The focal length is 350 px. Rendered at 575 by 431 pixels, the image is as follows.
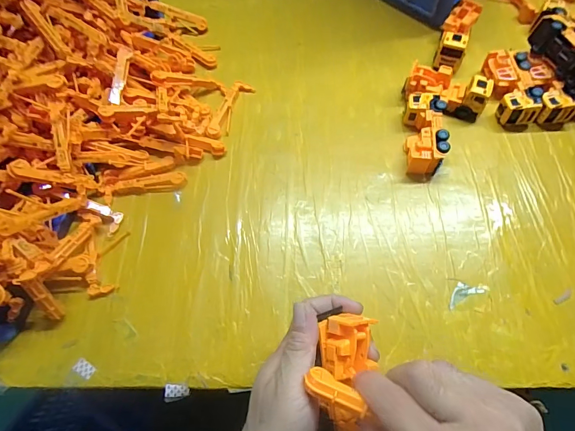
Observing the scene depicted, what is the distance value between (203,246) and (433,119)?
0.314 meters

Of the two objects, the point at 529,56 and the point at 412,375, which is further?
the point at 529,56

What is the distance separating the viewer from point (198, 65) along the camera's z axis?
20.53 inches

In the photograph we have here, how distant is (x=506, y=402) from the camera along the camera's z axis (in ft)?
0.668

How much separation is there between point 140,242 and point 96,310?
3.33 inches

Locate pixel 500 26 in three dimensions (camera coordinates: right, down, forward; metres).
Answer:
(0.337, -0.299, 0.544)

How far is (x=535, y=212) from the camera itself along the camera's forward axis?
39.7 centimetres

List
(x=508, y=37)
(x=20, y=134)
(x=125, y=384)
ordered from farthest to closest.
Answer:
(x=508, y=37)
(x=20, y=134)
(x=125, y=384)

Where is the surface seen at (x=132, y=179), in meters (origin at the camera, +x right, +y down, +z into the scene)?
(-0.189, -0.043, 0.433)

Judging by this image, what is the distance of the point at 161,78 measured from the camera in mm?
449

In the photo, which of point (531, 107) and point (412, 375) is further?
point (531, 107)

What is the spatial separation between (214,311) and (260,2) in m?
0.515

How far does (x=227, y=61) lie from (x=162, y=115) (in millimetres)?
180

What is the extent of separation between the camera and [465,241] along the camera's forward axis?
0.387 m

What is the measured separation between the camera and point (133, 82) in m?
0.470

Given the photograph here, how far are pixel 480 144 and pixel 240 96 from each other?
0.329 meters

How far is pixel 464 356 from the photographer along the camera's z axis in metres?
0.340

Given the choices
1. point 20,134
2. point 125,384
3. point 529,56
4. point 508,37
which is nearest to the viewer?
point 125,384

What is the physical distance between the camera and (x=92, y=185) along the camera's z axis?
0.428 meters

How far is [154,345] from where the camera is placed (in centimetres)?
36.2

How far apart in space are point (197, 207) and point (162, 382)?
19.3cm

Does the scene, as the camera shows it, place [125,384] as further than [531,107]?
No

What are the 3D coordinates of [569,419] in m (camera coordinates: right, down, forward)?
(0.827, 0.598, 1.000)
